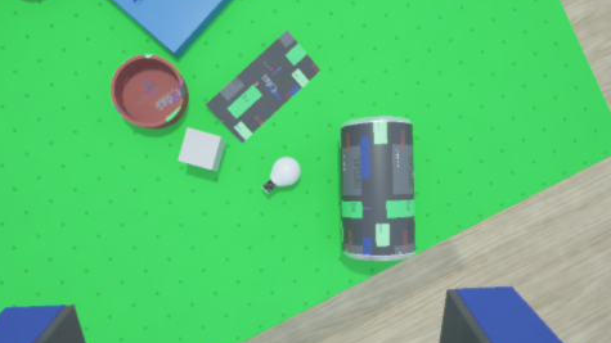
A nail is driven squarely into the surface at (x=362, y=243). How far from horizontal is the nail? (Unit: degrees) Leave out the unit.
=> 50
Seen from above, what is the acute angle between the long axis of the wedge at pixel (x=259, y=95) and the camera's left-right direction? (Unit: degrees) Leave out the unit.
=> 43
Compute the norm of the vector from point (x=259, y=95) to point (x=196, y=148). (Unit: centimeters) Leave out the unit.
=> 8.2
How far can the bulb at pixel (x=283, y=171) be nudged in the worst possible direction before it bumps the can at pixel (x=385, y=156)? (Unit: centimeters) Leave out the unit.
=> 3.8
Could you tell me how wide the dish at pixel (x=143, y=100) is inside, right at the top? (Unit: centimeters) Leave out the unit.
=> 6.0
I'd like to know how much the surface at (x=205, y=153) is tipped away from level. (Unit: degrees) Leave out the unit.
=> 0
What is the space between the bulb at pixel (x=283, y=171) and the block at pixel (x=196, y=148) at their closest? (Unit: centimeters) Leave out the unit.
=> 4.5
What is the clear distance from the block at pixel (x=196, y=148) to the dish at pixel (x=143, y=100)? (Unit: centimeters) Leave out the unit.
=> 1.9
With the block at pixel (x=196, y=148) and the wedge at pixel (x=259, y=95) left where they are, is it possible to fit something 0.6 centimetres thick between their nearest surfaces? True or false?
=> true
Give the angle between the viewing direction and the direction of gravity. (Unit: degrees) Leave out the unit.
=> 5
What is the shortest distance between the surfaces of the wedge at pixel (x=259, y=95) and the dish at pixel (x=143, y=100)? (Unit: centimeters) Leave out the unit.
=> 1.8
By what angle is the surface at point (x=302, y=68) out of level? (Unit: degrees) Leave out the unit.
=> 10
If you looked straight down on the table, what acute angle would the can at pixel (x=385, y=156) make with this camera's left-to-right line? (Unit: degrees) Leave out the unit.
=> 89
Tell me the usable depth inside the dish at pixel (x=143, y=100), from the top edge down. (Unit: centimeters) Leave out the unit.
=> 1.8
